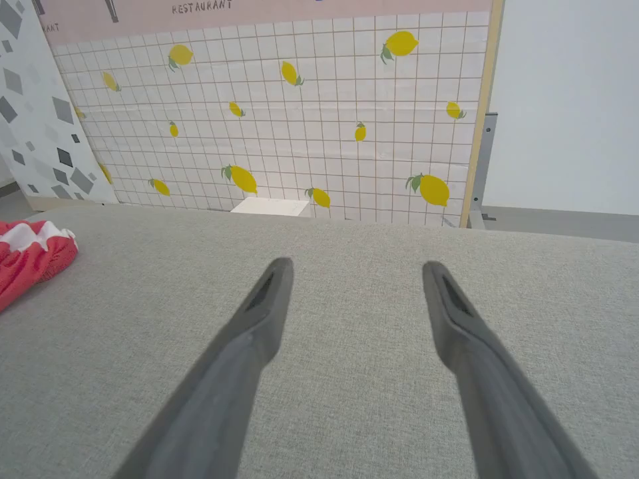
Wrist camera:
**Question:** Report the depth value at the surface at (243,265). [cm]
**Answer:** 37.1

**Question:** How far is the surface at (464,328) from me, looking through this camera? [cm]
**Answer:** 7.7

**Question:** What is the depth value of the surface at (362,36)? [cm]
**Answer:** 74.0

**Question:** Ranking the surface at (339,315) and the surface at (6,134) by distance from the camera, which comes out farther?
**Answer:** surface at (6,134)

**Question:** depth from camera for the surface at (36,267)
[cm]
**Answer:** 37.2

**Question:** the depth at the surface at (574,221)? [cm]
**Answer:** 95.0

